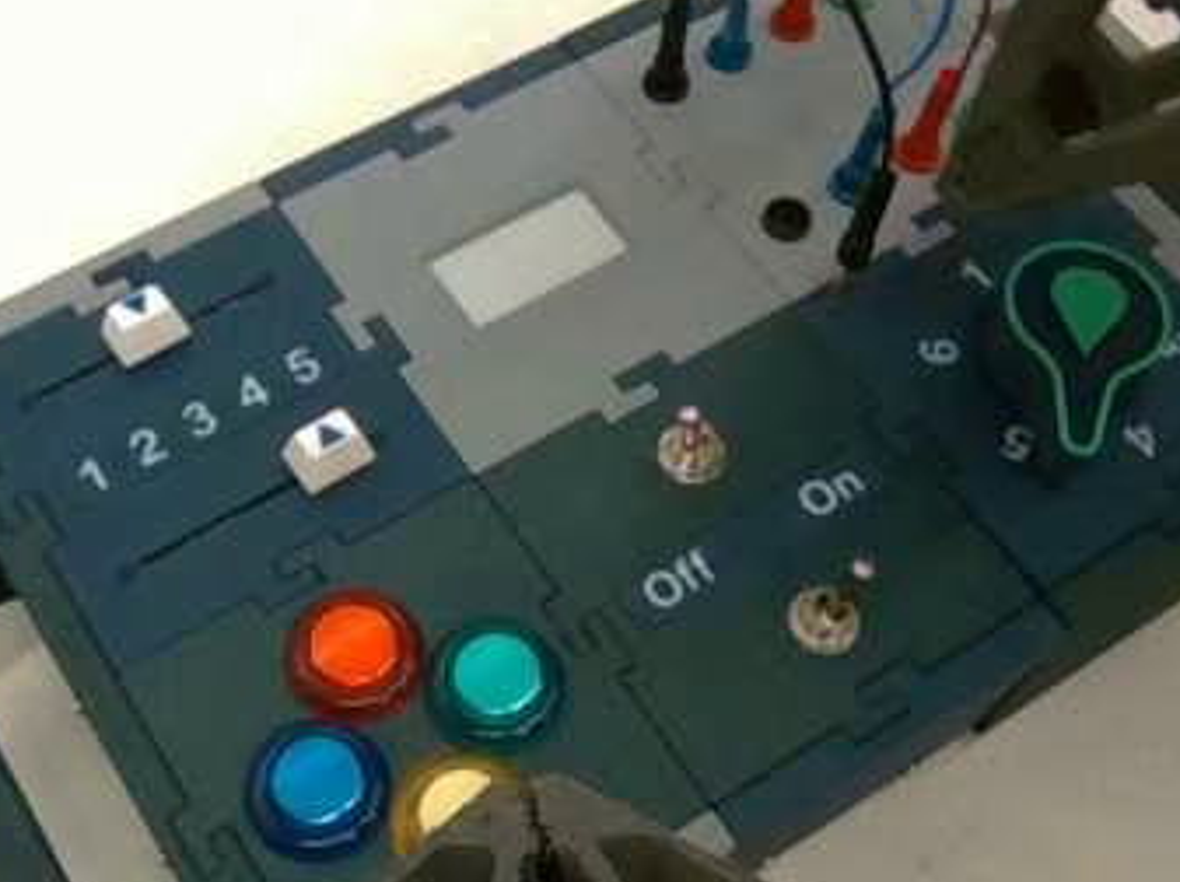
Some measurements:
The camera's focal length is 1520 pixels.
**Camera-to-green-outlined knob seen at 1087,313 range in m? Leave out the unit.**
0.372

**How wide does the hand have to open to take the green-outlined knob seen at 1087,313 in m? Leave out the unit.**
0.038

